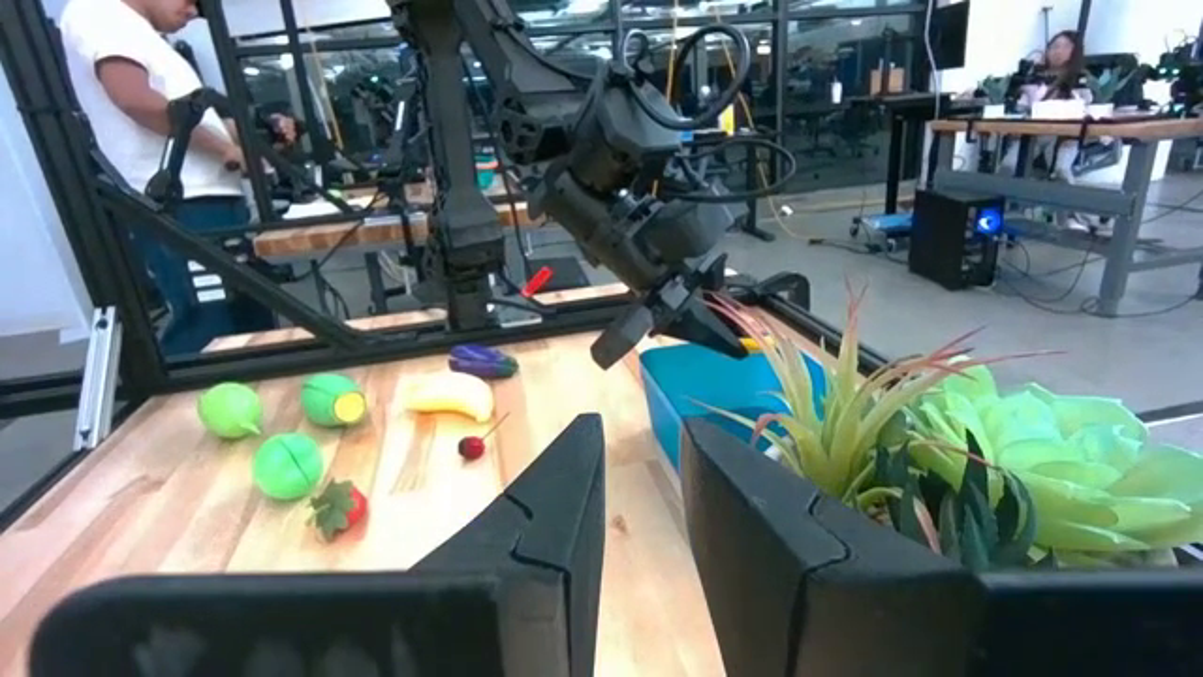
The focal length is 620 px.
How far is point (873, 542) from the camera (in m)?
0.06
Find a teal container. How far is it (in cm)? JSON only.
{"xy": [690, 375], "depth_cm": 51.6}
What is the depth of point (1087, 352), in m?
2.42
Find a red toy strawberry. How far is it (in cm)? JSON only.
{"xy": [341, 506], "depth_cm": 41.9}
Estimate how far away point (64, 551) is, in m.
0.43
